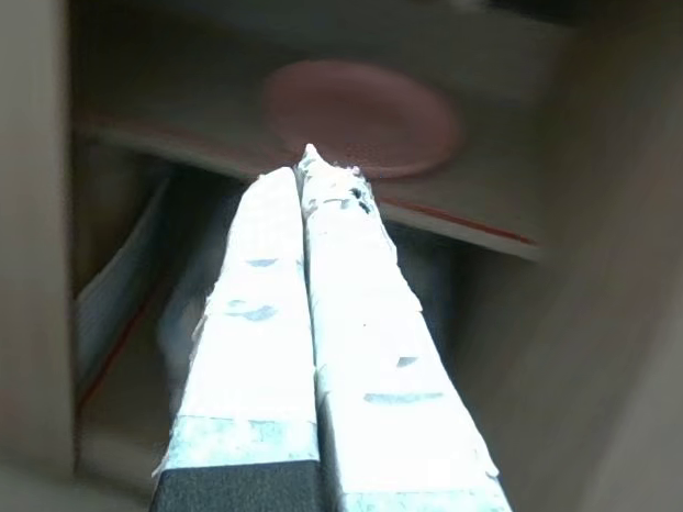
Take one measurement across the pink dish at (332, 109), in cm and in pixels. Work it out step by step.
Actual size ≈ 20.1 cm
Endpoints: (265, 89), (458, 146)
Apparent size = √((458 - 265)² + (146 - 89)²) = 201 px
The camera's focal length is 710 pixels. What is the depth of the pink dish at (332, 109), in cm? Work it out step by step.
Depth = focal length × actual size / apparent size = 710 × 20.1 / 201 = 71.0 cm
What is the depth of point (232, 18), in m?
0.865
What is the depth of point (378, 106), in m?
0.764
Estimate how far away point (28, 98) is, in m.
0.528
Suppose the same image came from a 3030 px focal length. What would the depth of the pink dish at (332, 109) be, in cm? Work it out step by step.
Depth = focal length × actual size / apparent size = 3030 × 20.1 / 201 = 303.0 cm
